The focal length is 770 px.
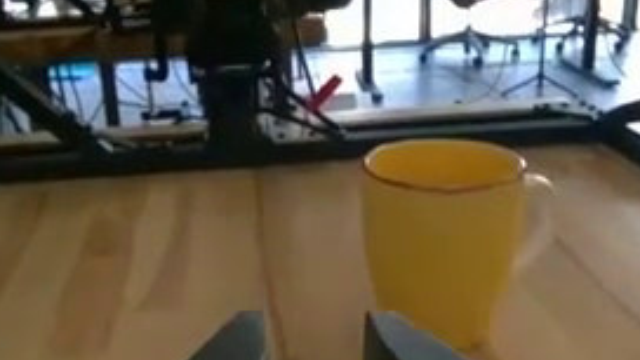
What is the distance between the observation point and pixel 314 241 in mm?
582

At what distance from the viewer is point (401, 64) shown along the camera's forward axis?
4633mm

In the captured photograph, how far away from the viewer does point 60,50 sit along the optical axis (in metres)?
1.726

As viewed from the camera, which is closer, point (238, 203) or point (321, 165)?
point (238, 203)

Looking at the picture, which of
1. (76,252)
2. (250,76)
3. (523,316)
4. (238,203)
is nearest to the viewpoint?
(523,316)

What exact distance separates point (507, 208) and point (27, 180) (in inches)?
20.23

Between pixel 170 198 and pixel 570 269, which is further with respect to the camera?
pixel 170 198

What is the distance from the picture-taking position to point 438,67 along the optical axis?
4548mm

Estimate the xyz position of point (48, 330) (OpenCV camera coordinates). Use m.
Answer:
(-0.169, 0.093, 0.460)

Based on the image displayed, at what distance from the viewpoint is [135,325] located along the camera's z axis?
465 mm

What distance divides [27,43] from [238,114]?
1164 millimetres

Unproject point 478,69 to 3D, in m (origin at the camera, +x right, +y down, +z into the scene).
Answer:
(0.882, -0.616, 4.448)

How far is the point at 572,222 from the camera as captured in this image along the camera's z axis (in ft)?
1.993

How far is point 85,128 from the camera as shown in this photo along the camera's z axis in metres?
0.753

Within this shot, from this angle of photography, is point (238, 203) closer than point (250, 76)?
Yes

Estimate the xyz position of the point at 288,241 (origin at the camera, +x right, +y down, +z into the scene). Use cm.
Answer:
(-2.5, 4.7, 58.3)

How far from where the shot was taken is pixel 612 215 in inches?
24.23

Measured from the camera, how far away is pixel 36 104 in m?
0.745

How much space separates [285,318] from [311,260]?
0.277 ft

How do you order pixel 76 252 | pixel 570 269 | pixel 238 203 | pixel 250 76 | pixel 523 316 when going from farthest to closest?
pixel 250 76, pixel 238 203, pixel 76 252, pixel 570 269, pixel 523 316

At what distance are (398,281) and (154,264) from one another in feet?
0.671

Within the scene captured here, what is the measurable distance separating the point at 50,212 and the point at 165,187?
0.110 metres

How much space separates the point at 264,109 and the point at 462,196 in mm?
412
